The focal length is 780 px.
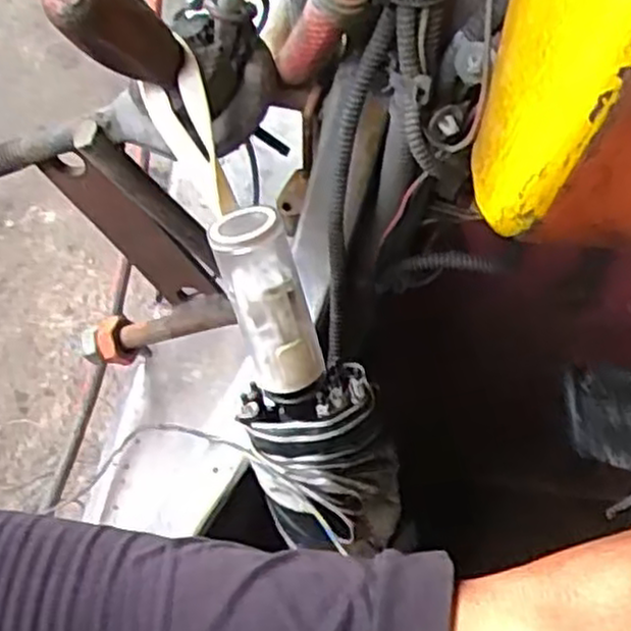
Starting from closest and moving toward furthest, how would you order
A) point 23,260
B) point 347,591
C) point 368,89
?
point 347,591 → point 368,89 → point 23,260

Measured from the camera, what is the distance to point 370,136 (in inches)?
13.51

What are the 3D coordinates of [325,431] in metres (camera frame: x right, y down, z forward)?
(0.005, 0.053, 0.359)

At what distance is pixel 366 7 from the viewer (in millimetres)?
284

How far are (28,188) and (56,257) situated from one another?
0.589 ft

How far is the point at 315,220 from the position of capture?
0.379 metres

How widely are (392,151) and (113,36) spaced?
129 millimetres

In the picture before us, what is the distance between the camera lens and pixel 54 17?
256 millimetres

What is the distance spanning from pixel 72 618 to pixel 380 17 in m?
0.247

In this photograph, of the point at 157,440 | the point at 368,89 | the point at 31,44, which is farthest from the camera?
the point at 31,44

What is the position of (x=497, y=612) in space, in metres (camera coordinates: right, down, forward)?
(0.057, 0.093, 0.251)

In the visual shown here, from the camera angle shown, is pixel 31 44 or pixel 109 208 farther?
pixel 31 44

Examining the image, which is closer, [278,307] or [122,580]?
[122,580]

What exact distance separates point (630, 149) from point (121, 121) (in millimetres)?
231

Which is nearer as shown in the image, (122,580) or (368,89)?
(122,580)

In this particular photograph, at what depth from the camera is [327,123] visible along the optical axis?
13.50 inches

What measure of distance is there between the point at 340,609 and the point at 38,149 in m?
0.260

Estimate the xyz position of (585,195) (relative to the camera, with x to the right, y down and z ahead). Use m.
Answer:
(0.075, -0.033, 0.216)

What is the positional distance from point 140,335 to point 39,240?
1.119 metres

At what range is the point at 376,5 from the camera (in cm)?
28.9

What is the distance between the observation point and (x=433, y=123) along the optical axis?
1.041ft

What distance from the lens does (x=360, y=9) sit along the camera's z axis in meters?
0.283

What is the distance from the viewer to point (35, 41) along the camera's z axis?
72.32 inches
